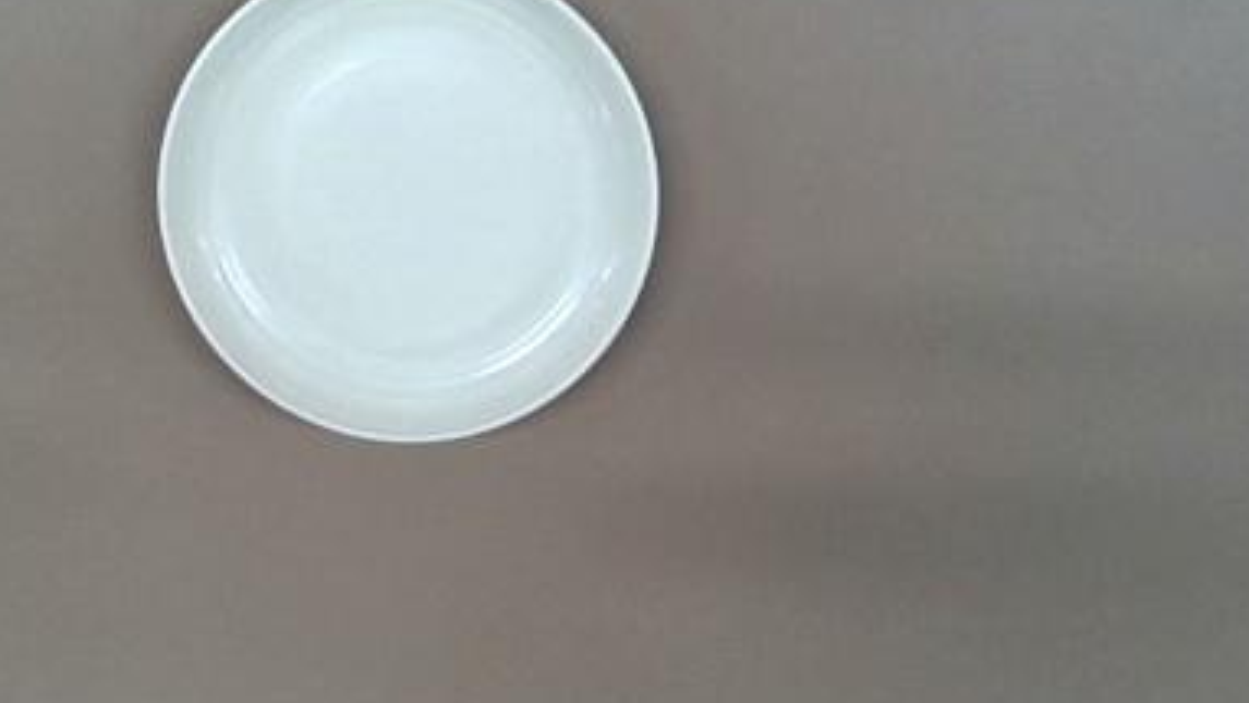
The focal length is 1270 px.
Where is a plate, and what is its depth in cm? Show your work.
Location: (407, 174)
Opposite edges: (158, 194), (655, 194)
Apparent size = 655 − 158 = 497 px
Actual size ≈ 19.7 cm
Depth = focal length × actual size / apparent size = 1270 × 19.7 / 497 = 50.3 cm
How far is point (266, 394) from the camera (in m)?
0.523
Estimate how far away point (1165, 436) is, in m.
0.547
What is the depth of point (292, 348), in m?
0.531
